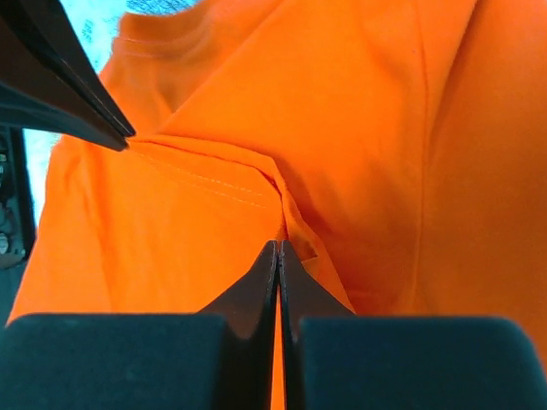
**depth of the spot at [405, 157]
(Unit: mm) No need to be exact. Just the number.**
155

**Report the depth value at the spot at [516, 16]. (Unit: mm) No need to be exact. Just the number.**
136

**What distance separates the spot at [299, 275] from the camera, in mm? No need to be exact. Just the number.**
106

